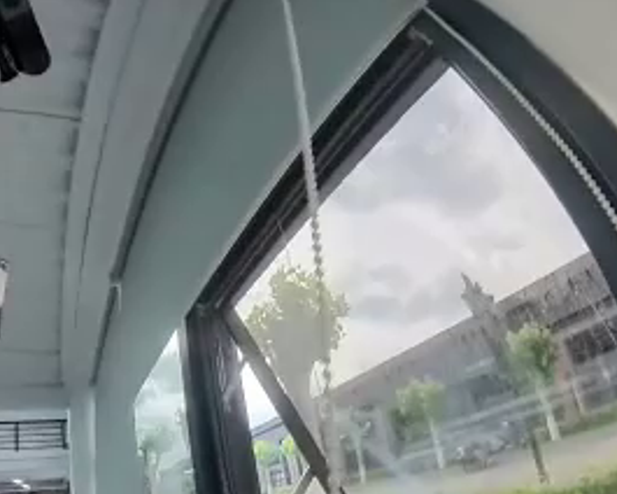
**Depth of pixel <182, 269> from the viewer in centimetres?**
97.3 cm

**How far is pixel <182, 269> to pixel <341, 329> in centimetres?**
50.3 cm

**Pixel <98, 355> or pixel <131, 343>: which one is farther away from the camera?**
Pixel <98, 355>

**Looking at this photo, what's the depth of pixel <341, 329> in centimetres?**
72.6 cm

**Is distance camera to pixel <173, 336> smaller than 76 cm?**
No

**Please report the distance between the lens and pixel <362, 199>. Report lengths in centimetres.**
71.3 cm

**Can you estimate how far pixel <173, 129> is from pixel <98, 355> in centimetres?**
198.7 cm

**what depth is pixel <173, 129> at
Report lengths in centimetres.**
127.5 cm

